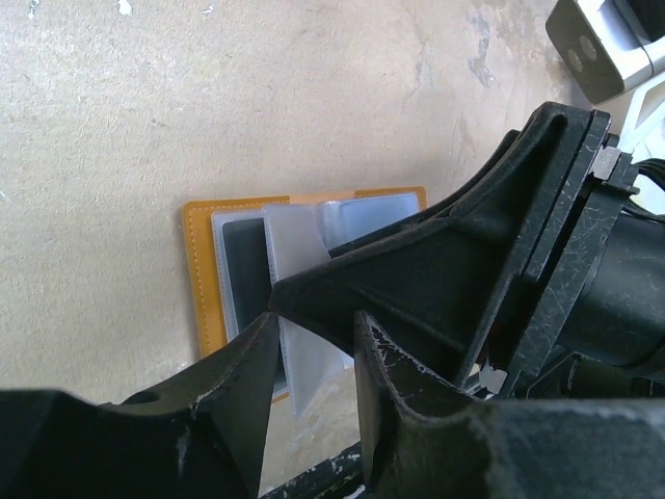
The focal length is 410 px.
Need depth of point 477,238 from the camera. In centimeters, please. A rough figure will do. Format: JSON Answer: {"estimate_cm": 13}
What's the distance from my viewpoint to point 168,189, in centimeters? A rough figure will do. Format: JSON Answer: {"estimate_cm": 17}
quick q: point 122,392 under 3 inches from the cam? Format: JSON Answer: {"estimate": false}
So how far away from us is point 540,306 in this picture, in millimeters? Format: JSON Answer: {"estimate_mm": 129}
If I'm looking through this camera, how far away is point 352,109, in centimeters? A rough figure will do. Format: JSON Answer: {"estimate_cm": 24}
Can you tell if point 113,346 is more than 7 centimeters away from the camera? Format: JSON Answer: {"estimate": true}
